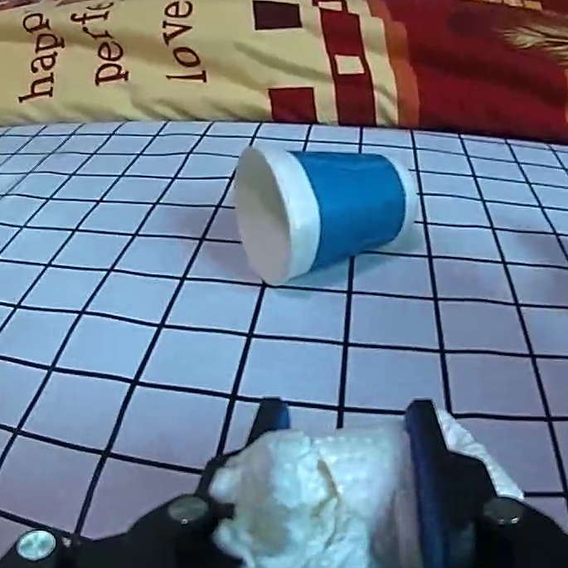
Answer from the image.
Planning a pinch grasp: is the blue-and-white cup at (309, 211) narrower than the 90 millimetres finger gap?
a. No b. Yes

b.

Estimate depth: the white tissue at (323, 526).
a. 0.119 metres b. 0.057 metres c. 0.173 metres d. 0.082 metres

d.

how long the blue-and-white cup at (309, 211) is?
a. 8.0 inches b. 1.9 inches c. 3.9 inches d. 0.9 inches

c.

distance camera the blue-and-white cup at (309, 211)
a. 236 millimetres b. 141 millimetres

a.

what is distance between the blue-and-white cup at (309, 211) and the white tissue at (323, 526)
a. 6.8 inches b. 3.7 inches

a.

